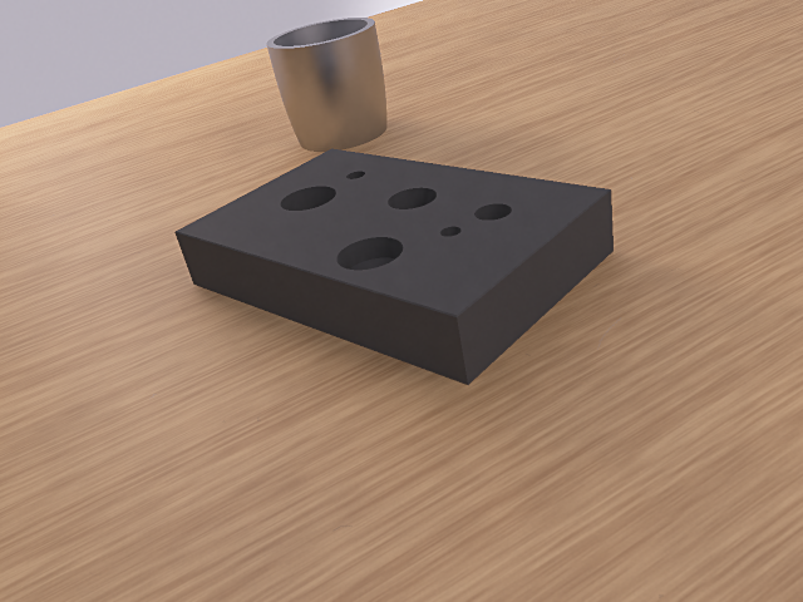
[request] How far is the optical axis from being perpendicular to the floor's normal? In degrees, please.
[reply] about 30°
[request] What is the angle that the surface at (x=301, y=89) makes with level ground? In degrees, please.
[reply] about 88°
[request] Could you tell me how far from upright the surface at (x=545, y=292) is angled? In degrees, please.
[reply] about 0°
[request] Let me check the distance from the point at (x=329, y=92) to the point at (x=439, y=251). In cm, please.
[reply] about 22.1 cm
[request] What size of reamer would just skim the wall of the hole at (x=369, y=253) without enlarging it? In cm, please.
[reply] about 2.7 cm
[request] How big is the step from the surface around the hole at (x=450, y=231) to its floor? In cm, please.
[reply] about 0.4 cm
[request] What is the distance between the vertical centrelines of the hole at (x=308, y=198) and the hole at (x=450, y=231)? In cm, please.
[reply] about 8.7 cm
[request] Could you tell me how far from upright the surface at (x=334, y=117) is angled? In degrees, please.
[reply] about 6°
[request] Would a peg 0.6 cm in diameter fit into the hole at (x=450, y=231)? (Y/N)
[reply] Y
